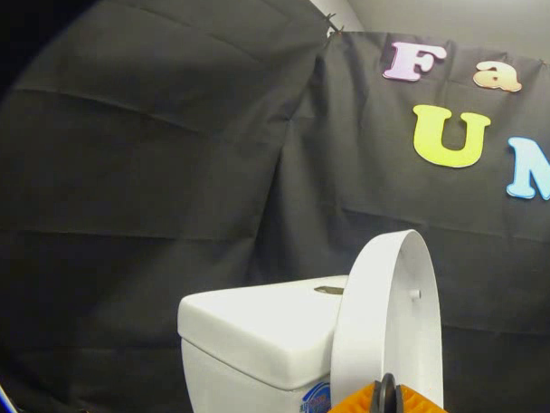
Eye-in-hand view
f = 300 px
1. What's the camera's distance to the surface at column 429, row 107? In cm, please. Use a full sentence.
The surface at column 429, row 107 sits 115.5 cm from the camera.
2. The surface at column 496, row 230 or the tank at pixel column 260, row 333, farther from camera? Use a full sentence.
In this photo, of the surface at column 496, row 230 and the tank at pixel column 260, row 333, the more distant one is the surface at column 496, row 230.
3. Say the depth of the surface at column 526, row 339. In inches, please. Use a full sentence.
The surface at column 526, row 339 lies at roughly 26.2 in from the camera.
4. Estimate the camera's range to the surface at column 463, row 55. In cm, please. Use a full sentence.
The surface at column 463, row 55 has a depth from the camera of 123.6 cm.
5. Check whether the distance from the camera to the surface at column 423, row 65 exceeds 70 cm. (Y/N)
Y
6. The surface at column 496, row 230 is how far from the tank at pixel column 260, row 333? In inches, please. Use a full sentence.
The surface at column 496, row 230 lies at a distance from the tank at pixel column 260, row 333 of about 41.9 in.
